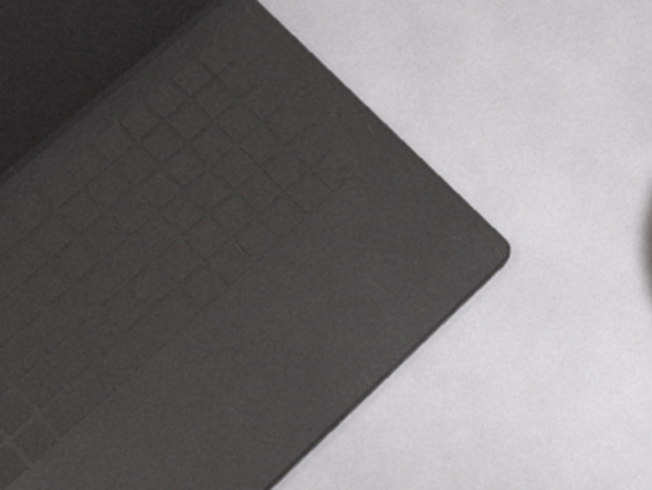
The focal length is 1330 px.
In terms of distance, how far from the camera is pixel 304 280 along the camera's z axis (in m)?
0.709

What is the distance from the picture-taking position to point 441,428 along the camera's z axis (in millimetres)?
697

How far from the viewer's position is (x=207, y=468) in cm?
68.0

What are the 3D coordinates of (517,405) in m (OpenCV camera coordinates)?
(0.101, 0.084, 0.701)

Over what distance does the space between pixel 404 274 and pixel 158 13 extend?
0.636 ft

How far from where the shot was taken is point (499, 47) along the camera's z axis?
0.762 m

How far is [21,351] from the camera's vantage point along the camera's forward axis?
2.286ft

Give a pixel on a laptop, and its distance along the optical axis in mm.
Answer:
(86,212), 719 mm

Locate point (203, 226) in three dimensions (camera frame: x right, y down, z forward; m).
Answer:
(-0.065, -0.010, 0.717)

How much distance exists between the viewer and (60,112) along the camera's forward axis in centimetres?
71.8

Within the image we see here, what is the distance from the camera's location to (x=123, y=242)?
715mm

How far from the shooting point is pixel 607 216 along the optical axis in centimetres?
73.2
